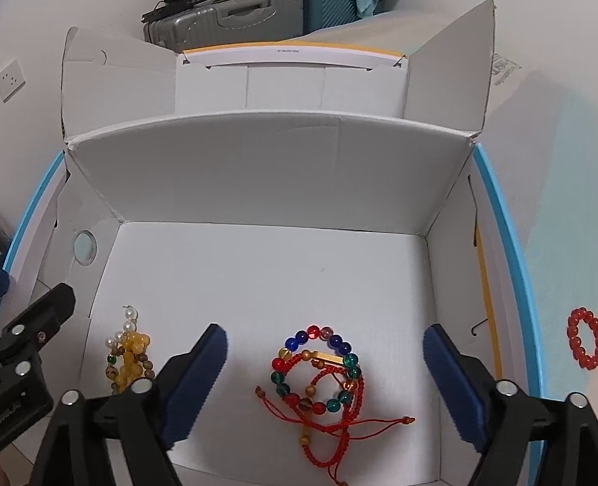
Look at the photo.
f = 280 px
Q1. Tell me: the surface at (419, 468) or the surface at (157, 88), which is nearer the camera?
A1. In this photo, of the surface at (419, 468) and the surface at (157, 88), the one closer to the camera is the surface at (419, 468).

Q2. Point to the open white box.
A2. (266, 162)

